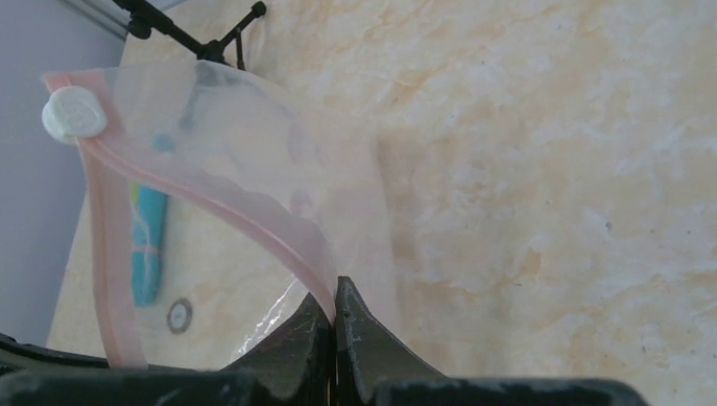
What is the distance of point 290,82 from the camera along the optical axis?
53.6 cm

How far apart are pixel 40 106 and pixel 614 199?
2.678ft

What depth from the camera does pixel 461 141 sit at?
0.397m

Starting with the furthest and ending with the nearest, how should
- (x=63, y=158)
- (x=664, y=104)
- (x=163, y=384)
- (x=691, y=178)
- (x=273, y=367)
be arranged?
(x=63, y=158)
(x=664, y=104)
(x=691, y=178)
(x=273, y=367)
(x=163, y=384)

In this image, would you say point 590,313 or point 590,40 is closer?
point 590,313

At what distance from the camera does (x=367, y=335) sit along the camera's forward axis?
92 mm

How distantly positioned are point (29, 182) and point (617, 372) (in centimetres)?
81.3

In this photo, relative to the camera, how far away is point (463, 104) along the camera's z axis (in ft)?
1.336

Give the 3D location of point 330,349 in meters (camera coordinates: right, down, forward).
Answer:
(-0.005, 0.028, 0.086)

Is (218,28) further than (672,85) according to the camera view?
Yes

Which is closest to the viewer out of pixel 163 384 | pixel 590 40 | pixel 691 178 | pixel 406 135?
pixel 163 384

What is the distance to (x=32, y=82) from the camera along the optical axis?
713 millimetres

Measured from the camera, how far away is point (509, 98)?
0.386 metres

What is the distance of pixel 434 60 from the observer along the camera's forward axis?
0.439 meters

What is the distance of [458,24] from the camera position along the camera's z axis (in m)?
0.437

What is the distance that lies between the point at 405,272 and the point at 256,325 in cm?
17.1

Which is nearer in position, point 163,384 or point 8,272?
point 163,384

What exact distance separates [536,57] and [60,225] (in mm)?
747

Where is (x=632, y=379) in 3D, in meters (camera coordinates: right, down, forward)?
(0.174, 0.112, 0.282)

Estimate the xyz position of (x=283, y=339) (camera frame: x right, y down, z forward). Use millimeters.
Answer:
(-15, 28, 90)

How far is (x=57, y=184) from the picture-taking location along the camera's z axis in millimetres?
732

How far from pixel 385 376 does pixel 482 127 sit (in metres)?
0.347

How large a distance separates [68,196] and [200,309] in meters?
0.419
